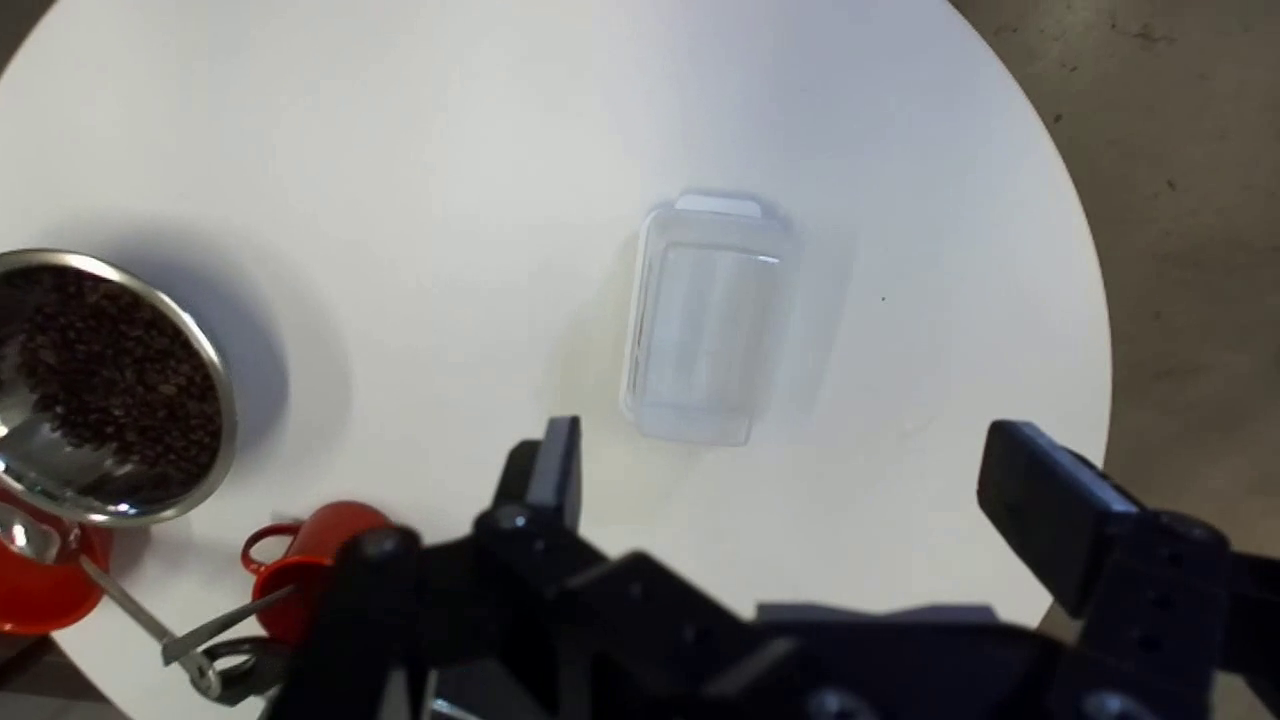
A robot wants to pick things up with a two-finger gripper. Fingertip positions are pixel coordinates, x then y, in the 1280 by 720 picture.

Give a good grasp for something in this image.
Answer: [[678, 446], [692, 402]]

